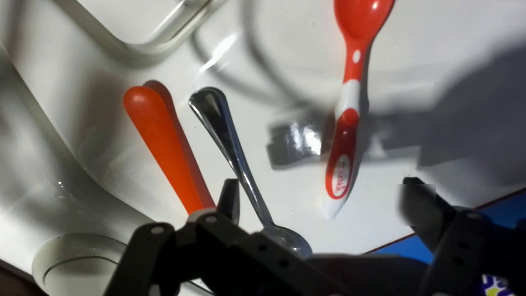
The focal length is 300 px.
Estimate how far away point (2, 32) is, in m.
0.20
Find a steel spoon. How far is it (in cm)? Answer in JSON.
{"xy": [243, 172], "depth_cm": 20.3}
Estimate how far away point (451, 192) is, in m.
0.20
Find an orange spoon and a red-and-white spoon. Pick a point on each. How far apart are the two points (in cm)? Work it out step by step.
Orange spoon: at (168, 149), depth ≈ 18.7 cm
Red-and-white spoon: at (349, 98), depth ≈ 16.5 cm
Offset in the image plane ≈ 11.0 cm
Depth offset = 18.7 - 16.5 = 2.2 cm
Total distance = √(offset in the image plane² + depth offset²) = √(11.0² + 2.2²) = 11.2 cm
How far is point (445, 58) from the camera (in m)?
0.15
